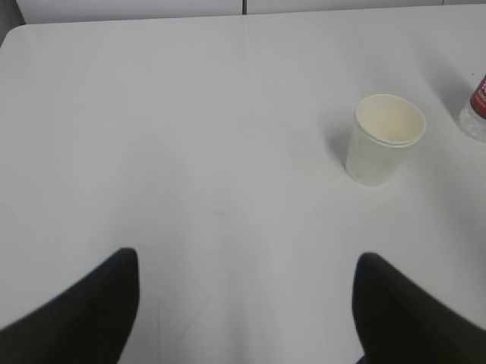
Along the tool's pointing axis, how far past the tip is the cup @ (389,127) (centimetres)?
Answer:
28.7
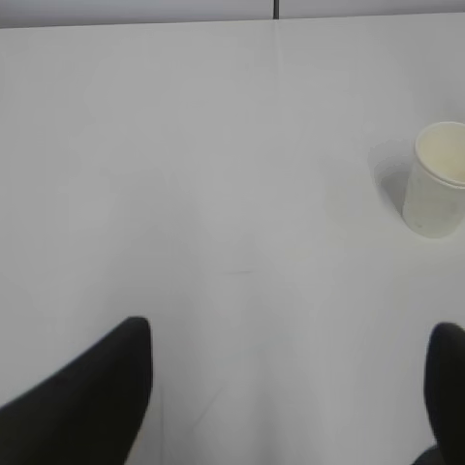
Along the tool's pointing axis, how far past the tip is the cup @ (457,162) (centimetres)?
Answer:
29.0
